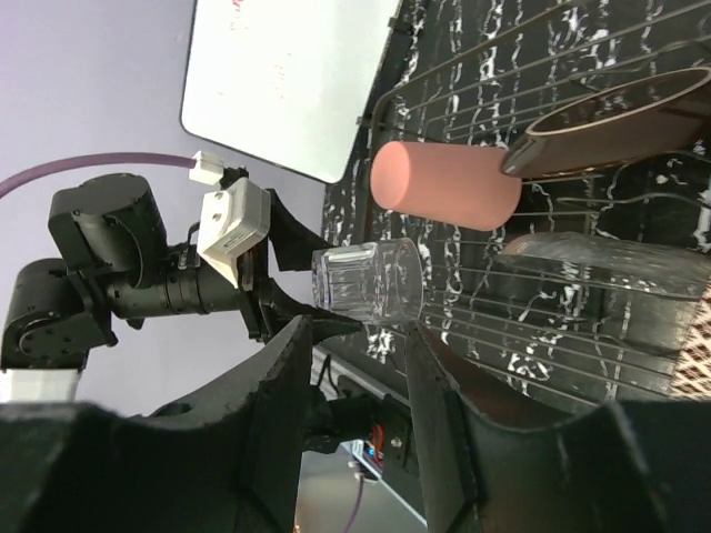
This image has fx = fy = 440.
Q1. Identify whether the dish rack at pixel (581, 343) is left or right of the gripper in the image.
A1. Looks like right.

Q2. How far must you still advance to be level with the dish rack?
A2. Around 11.9 cm to go.

